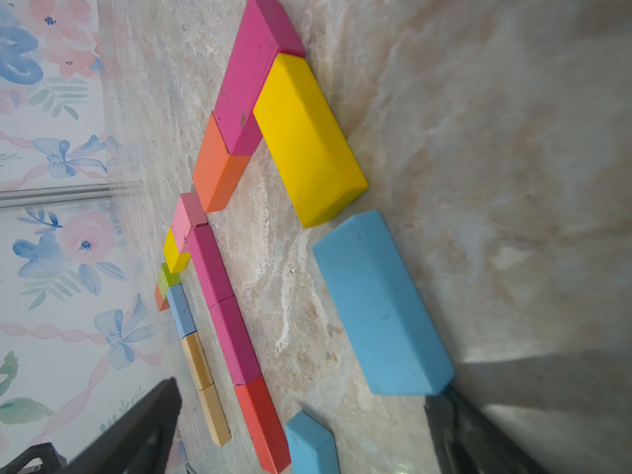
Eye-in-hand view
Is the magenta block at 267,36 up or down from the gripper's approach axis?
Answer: up
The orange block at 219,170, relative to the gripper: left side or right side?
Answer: left
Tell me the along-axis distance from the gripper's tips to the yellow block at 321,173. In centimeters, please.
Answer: 3.9 cm
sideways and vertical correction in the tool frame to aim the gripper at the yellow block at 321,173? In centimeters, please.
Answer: right: 0.4 cm, up: 6.4 cm
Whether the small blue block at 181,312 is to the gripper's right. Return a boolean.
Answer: false
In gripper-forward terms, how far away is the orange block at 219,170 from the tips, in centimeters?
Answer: 10.3 cm
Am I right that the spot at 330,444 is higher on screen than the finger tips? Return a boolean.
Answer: false
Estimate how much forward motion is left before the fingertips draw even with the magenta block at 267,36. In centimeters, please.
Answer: 7.0 cm
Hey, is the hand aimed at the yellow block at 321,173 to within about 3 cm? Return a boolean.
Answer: false
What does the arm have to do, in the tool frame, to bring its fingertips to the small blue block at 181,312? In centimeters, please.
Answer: left: 15.7 cm, down: 13.3 cm, forward: 19.6 cm
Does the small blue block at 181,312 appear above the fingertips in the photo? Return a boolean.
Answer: true
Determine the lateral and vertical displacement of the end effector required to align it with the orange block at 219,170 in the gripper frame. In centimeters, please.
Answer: left: 5.6 cm, up: 5.0 cm
